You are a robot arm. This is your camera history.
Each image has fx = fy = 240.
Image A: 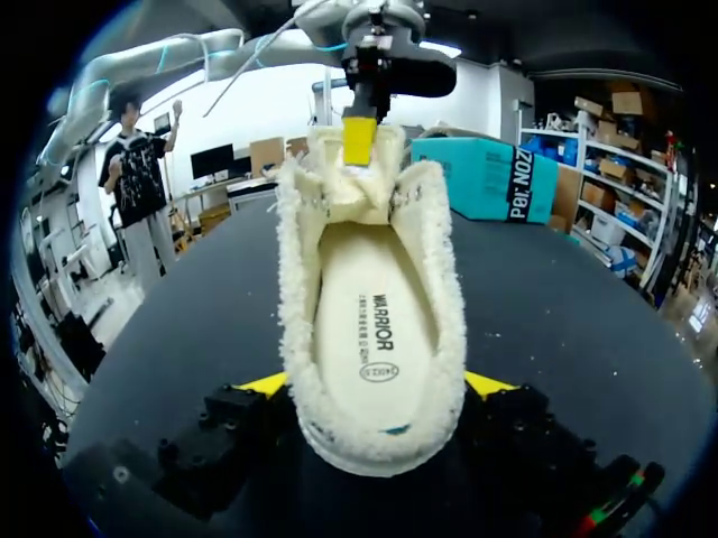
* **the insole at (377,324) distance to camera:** 4.7 inches
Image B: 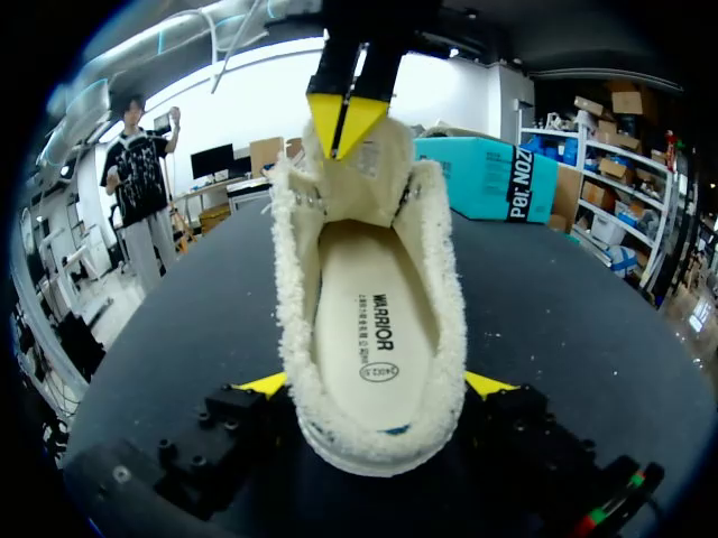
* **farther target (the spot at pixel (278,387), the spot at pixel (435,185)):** the spot at pixel (435,185)
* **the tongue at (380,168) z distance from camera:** 5.0 inches
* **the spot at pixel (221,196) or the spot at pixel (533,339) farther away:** the spot at pixel (221,196)
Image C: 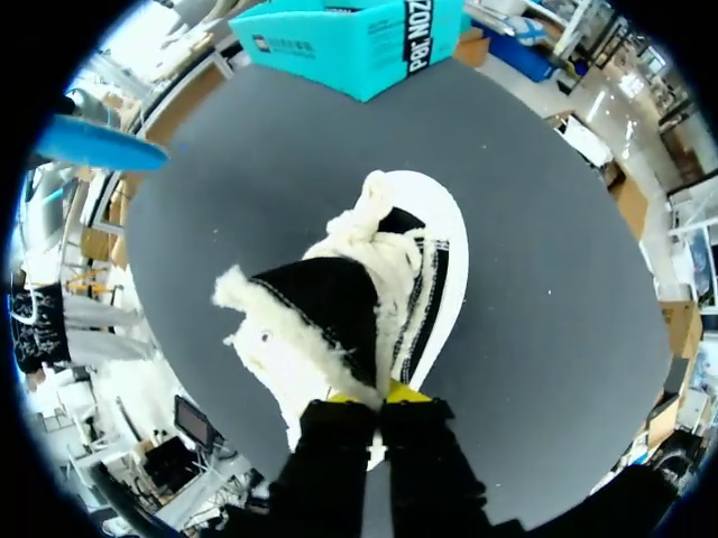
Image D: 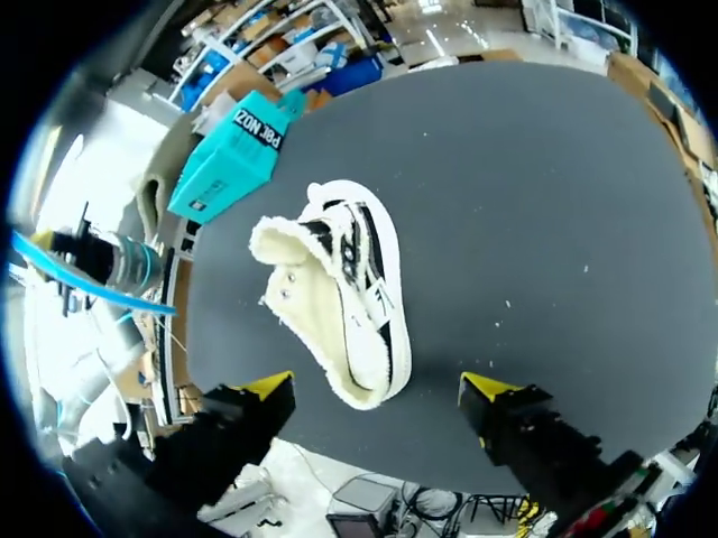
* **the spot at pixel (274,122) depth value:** 16.9 inches
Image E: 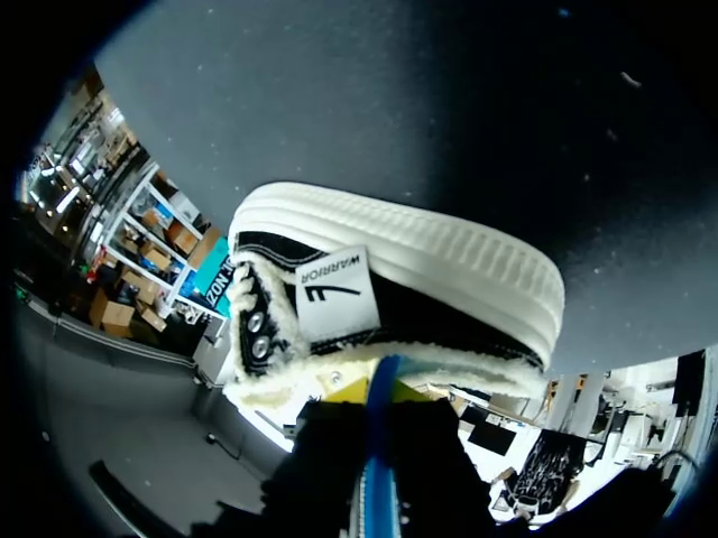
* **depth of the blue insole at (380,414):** 3.1 inches
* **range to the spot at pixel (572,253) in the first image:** 11.1 inches
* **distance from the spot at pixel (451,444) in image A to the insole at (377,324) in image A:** 2.8 inches
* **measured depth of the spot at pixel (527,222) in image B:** 15.5 inches
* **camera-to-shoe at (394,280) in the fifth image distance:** 3.8 inches
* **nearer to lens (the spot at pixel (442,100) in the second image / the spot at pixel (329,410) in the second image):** the spot at pixel (329,410) in the second image
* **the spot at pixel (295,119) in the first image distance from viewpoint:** 92.3 inches
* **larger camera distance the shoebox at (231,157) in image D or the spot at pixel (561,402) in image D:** the shoebox at (231,157) in image D
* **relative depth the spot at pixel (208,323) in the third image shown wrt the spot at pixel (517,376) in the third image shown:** 1.4 inches
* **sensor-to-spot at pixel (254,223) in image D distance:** 16.8 inches
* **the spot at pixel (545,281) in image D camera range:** 7.4 inches
